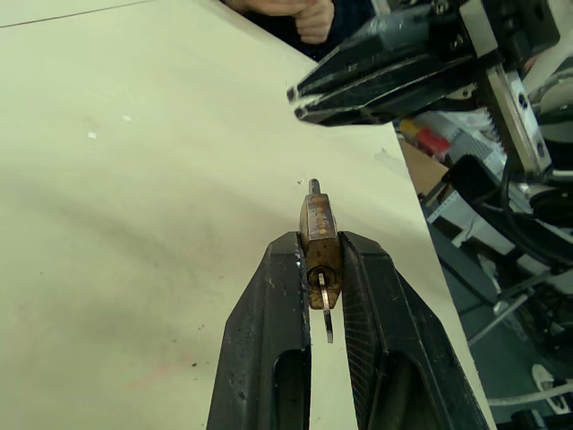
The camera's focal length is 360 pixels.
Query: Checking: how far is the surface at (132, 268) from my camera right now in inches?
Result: Approximately 6 inches
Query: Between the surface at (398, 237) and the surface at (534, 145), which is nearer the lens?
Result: The surface at (534, 145)
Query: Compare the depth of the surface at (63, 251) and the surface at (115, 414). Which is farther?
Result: The surface at (63, 251)
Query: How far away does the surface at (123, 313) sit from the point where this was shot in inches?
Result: Approximately 6 inches
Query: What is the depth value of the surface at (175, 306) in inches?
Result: Approximately 6 inches
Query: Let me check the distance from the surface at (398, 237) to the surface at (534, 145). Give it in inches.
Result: Approximately 6 inches
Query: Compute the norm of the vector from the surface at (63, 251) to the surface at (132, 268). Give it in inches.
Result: Approximately 1 inch
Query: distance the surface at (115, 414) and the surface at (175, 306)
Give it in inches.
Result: Approximately 2 inches
